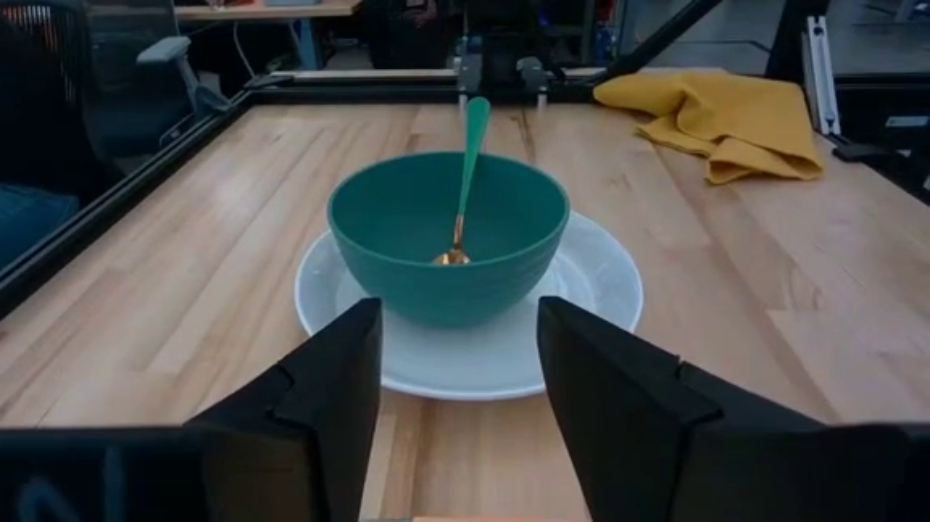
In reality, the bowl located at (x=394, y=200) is 0.122 m wide.
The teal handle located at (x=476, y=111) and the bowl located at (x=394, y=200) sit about 0.089 m from each other.
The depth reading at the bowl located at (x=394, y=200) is 0.378 m.
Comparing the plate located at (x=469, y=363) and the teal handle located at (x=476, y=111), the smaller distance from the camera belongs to the plate.
